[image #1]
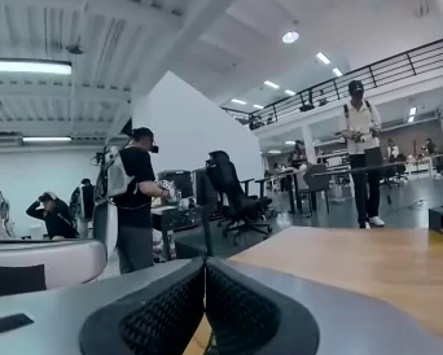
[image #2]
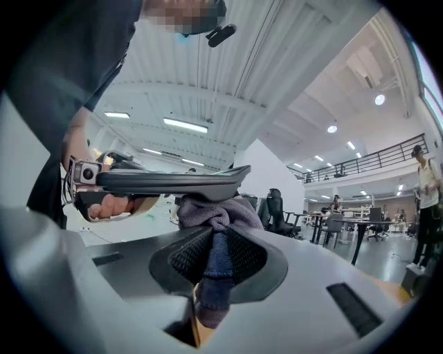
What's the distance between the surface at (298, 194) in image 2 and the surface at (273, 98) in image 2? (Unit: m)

approx. 4.35 m

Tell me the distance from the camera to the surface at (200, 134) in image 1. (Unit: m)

approx. 4.20 m

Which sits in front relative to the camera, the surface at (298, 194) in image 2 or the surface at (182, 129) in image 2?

the surface at (182, 129) in image 2

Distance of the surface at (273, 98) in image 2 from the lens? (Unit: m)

approx. 1.52 m

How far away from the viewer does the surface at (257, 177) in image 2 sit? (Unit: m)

approx. 3.50 m

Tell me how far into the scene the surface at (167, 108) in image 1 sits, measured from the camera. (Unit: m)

approx. 3.62 m

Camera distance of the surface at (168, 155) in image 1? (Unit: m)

approx. 3.51 m

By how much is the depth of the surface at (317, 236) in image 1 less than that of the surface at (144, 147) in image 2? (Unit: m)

3.95 m

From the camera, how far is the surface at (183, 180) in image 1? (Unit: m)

approx. 3.45 m

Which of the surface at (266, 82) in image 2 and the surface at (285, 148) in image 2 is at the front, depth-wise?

the surface at (266, 82) in image 2

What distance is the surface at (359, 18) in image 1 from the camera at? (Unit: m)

approx. 3.99 m

